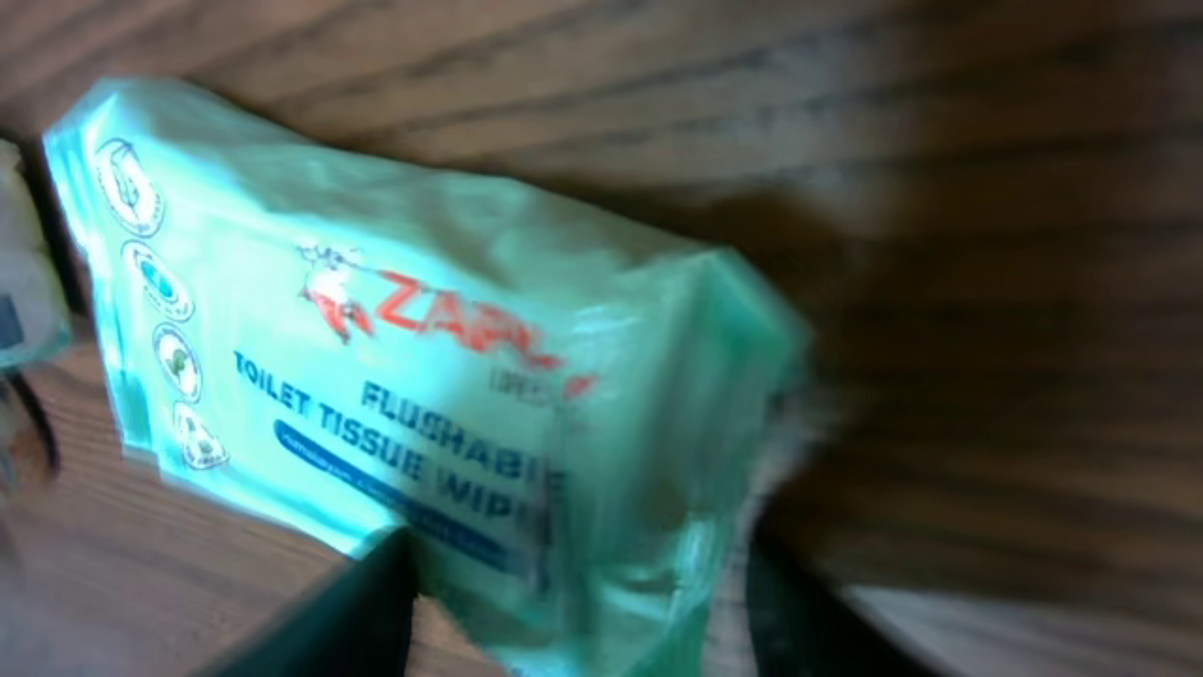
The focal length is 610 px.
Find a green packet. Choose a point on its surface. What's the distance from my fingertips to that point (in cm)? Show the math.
Where the fingertips would meet: at (594, 559), depth ~ 9.5 cm
Green packet: at (420, 348), depth ~ 7.9 cm
Forward = object depth - fingertip depth = 7.9 - 9.5 = -1.6 cm
Right of the fingertips ~ -2.3 cm
Down from the fingertips ~ -3.3 cm
Distance = sqrt(forward**2 + right**2 + down**2) = sqrt((-1.6)**2 + (-2.3)**2 + (-3.3)**2) = 4.3 cm
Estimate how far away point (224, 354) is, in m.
0.097
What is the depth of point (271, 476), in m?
0.101
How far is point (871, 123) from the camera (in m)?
0.067
